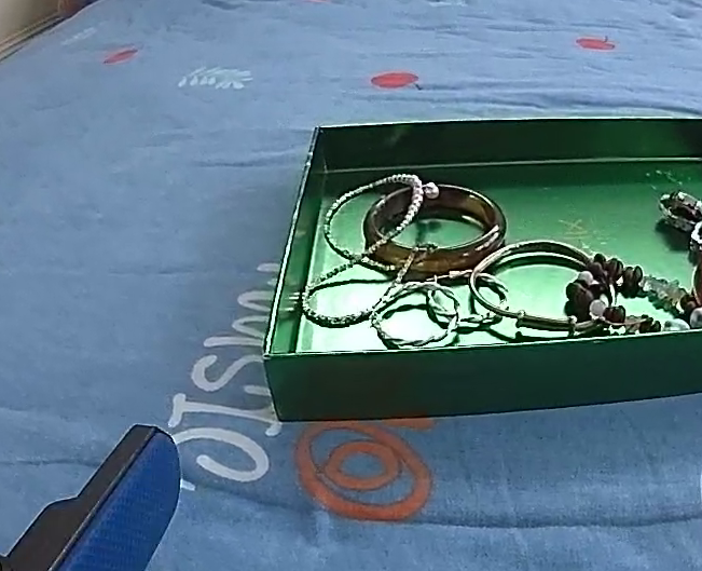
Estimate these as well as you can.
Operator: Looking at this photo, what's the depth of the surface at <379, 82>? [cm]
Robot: 58.0
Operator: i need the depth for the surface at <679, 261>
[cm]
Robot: 32.4
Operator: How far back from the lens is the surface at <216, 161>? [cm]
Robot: 47.0
